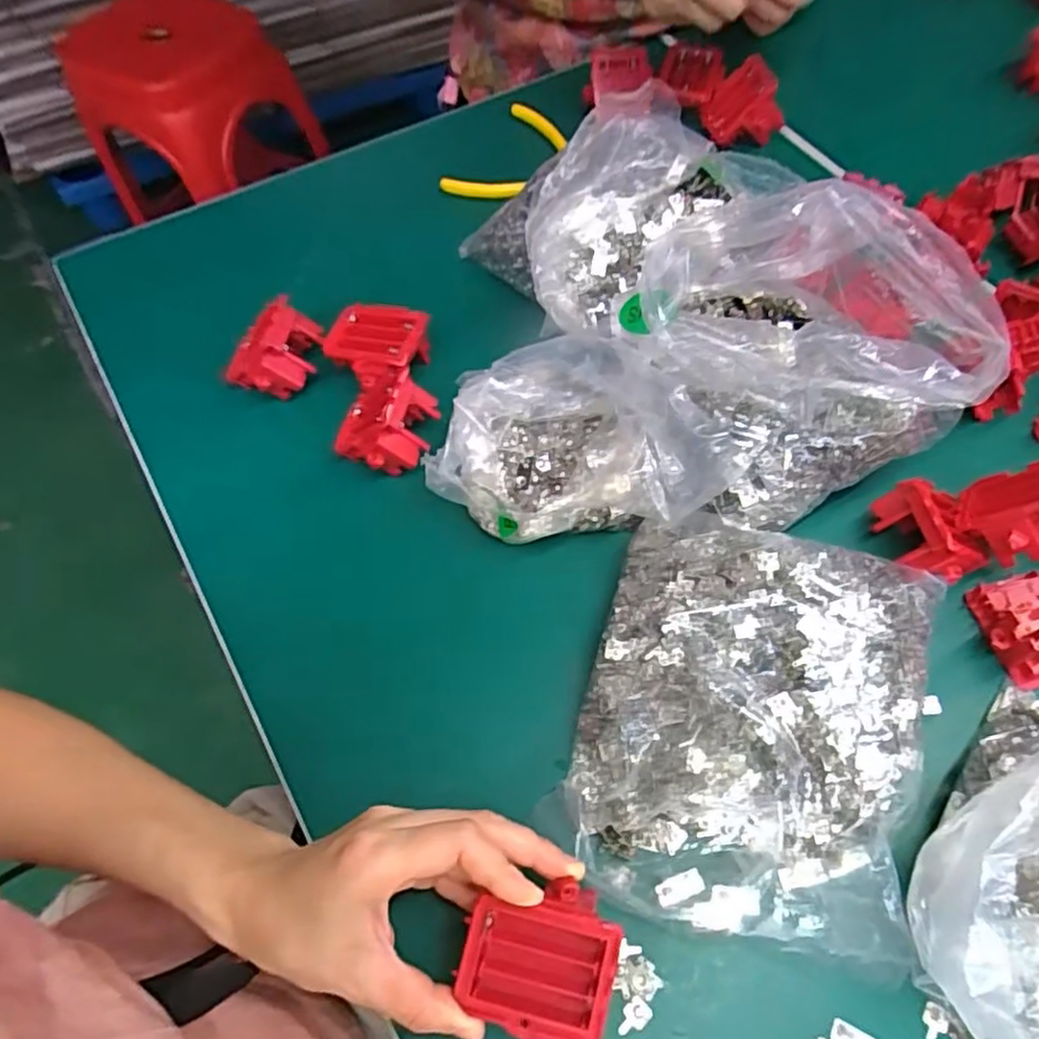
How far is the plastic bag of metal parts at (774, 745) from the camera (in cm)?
36.6
